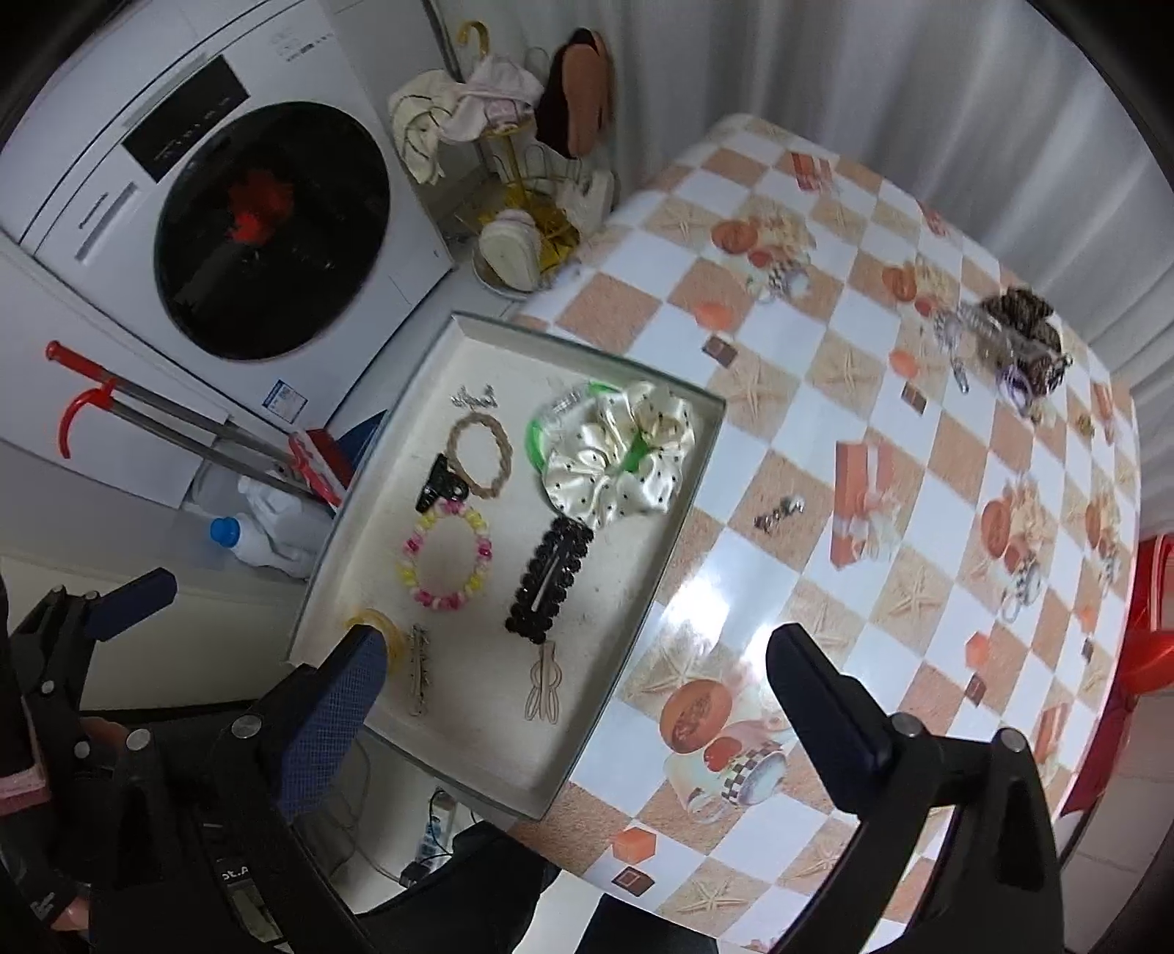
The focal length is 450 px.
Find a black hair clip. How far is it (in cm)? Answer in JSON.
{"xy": [556, 561], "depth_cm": 28.1}
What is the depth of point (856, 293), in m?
0.32
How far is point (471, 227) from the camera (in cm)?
110.0
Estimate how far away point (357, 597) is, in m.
0.30
